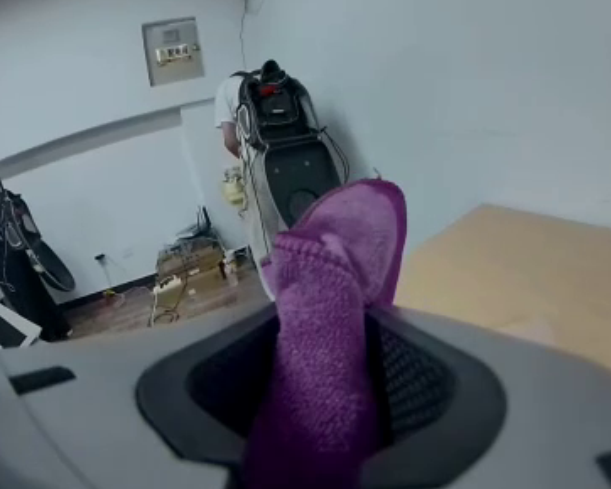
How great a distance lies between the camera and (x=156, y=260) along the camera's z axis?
90.30 inches

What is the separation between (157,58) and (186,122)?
659 millimetres

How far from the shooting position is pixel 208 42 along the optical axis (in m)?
1.784

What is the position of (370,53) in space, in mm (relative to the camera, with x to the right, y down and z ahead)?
(259, -750, 801)

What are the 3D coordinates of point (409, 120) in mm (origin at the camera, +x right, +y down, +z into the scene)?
(384, -442, 807)

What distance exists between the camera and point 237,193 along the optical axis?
5.550ft

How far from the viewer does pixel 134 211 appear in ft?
6.860

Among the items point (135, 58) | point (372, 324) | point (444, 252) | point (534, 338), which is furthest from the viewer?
point (135, 58)

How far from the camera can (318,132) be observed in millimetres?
1031

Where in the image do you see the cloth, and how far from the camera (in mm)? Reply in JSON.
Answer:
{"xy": [326, 346], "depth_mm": 88}

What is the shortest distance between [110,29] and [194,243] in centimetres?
207.5

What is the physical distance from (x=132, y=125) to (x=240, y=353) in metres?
2.529

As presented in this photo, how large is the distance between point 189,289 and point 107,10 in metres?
2.564

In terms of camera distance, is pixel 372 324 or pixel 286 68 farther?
pixel 286 68

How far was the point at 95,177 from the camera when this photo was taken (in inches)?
73.06

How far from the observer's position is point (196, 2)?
1575mm

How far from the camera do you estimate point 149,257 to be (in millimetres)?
2260

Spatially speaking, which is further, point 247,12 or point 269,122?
point 247,12
